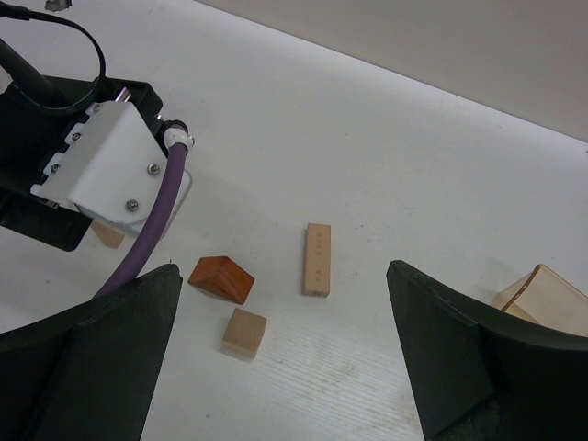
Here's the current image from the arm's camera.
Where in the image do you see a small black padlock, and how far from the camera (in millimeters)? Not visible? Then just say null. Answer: null
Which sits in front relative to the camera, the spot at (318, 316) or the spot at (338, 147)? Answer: the spot at (318, 316)
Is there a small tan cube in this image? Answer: yes
